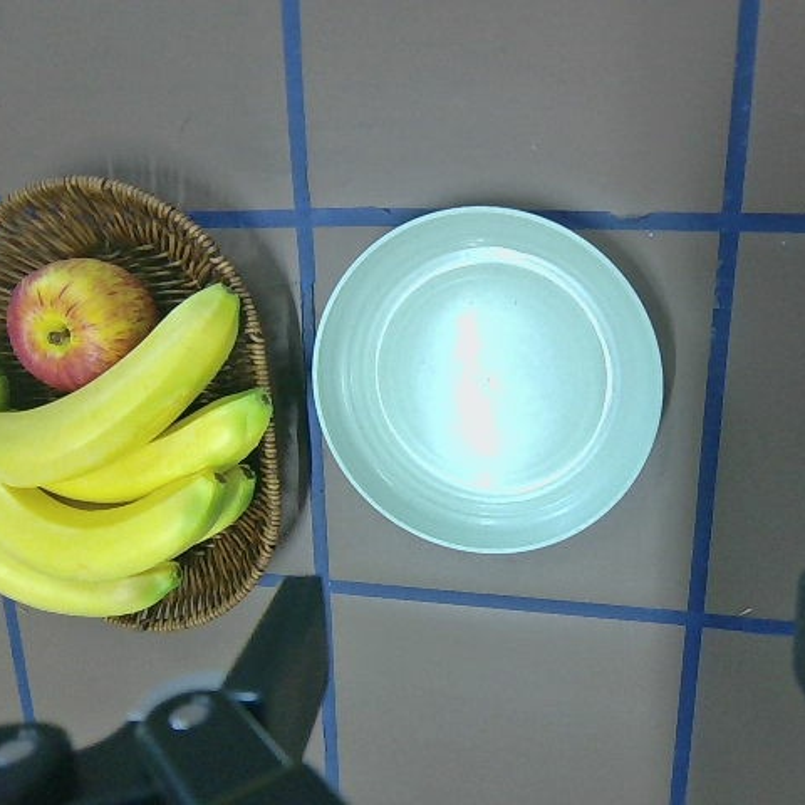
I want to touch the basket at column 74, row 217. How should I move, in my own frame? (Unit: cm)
26.5 cm left, 8.2 cm up, 30.8 cm forward.

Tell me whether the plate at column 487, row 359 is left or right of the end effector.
Left.

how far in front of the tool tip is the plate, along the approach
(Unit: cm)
Approx. 29.7 cm.

